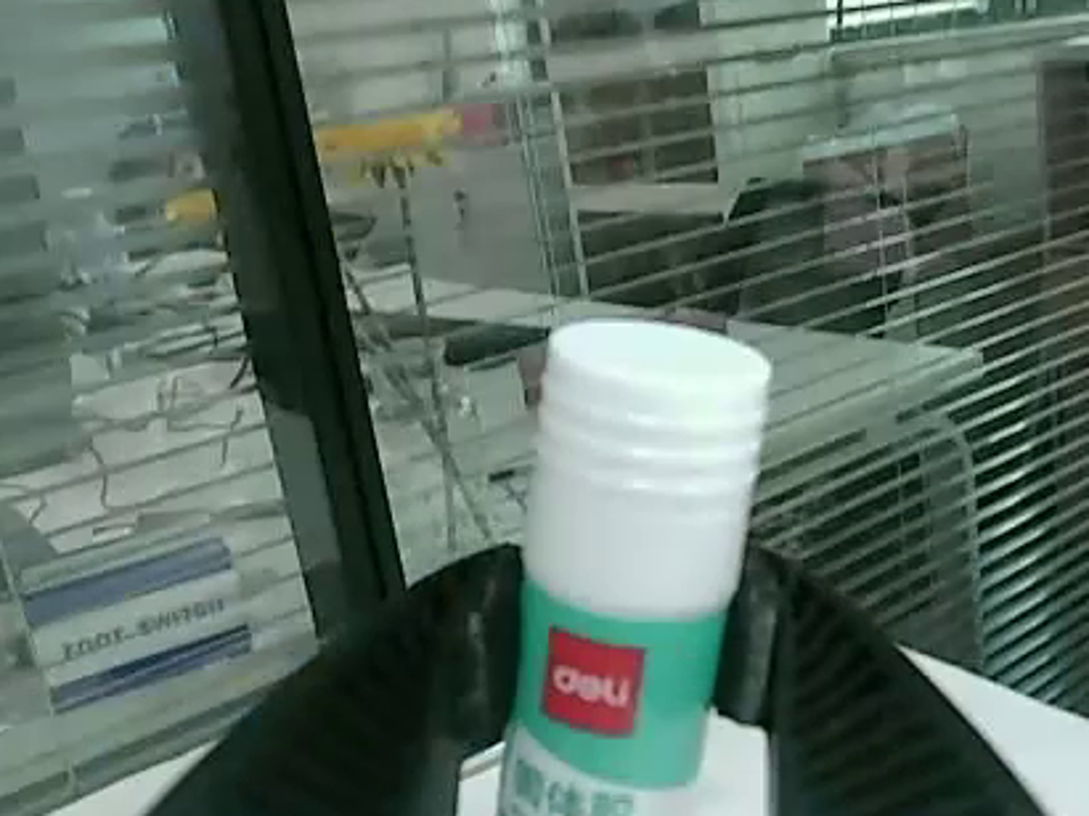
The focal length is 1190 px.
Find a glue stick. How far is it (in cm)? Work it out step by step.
Location: (653, 406)
Endpoints: (520, 671), (712, 695)
Size in pixels = sqrt((712 - 520)**2 + (695 - 671)**2) = 193 px
Real size ~ 2.1 cm
Depth = focal length * real size / size in pixels = 1190 * 2.1 / 193 = 12.9 cm
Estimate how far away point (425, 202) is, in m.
0.757
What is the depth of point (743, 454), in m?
0.126
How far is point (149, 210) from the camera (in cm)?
67.0
